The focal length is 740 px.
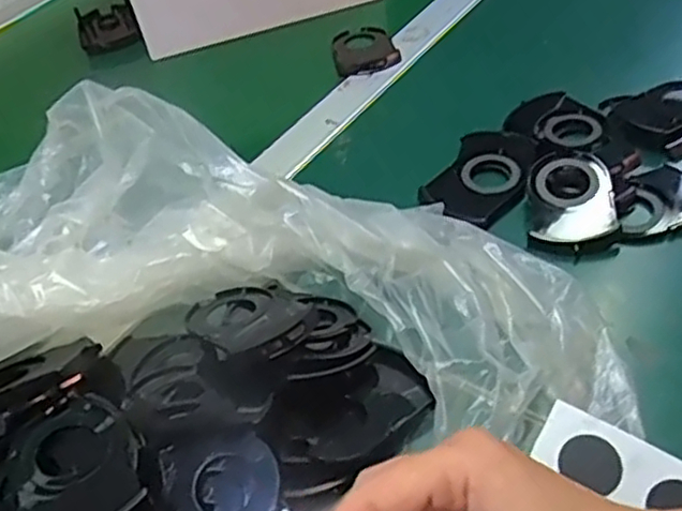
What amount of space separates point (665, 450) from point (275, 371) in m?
0.200

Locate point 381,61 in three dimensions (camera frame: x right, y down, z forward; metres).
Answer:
(0.036, -0.172, 0.654)

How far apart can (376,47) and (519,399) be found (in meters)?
0.389

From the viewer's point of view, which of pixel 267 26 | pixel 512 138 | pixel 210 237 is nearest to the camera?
pixel 210 237

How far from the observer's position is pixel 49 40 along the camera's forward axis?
0.735 metres

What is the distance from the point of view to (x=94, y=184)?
1.567ft

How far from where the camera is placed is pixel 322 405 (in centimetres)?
39.8

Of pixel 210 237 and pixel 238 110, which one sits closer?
pixel 210 237

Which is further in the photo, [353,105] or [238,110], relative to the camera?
[238,110]

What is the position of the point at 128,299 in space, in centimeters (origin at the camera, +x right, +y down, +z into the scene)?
(-12.2, 2.5, 43.7)

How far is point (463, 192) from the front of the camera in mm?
522

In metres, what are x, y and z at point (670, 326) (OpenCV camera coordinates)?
(0.192, 0.041, 0.423)

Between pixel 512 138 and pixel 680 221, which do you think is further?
pixel 512 138

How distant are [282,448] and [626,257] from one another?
248 millimetres

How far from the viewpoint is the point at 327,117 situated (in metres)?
0.616

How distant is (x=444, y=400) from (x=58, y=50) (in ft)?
1.808

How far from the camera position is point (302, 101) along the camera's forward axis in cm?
73.8

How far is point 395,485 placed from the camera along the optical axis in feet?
0.900

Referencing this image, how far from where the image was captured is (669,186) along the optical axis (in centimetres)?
49.1

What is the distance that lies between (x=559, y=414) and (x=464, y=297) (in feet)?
0.264

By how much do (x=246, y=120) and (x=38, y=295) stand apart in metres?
0.362

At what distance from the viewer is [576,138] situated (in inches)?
21.51

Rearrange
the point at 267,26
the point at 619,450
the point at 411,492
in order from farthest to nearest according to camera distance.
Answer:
the point at 267,26
the point at 619,450
the point at 411,492
